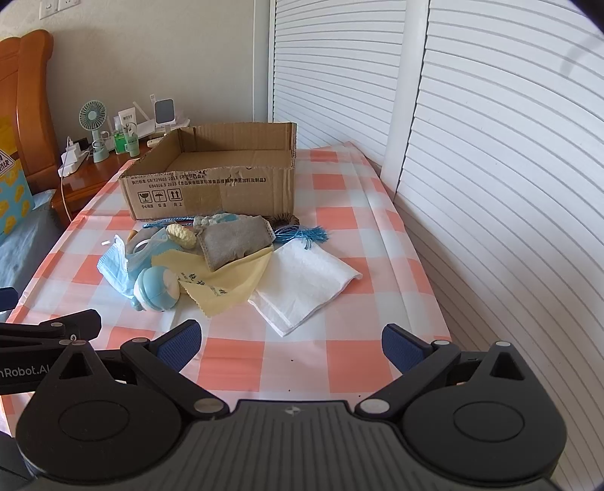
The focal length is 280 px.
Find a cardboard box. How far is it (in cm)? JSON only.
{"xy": [233, 167], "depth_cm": 33.0}
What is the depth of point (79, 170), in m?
0.680
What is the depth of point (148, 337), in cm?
24.2
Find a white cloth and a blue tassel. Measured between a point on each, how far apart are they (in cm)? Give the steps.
White cloth: pixel (301, 278), depth: about 29.3 cm
Blue tassel: pixel (284, 234), depth: about 34.4 cm
Difference across the image: about 5.4 cm
Depth difference = 34.4 - 29.3 = 5.1 cm
Distance = sqrt(difference across the image^2 + depth difference^2) = sqrt(5.4^2 + 5.1^2) = 7.4 cm
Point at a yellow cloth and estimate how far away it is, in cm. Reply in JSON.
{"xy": [227, 287], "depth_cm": 28.8}
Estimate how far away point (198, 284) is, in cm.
27.2
